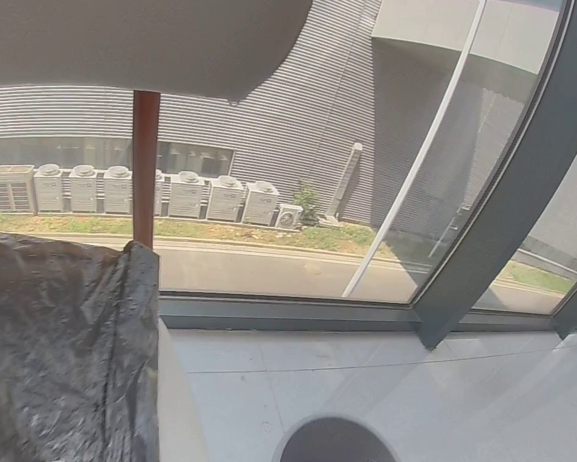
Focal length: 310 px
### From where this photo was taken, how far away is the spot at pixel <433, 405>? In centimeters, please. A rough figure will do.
86cm

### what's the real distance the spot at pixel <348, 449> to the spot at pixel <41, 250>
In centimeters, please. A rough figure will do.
54cm

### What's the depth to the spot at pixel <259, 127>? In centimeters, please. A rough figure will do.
67cm

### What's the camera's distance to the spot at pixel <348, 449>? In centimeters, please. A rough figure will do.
46cm

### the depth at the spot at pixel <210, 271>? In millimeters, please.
805mm

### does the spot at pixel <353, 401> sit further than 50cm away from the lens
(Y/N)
Y

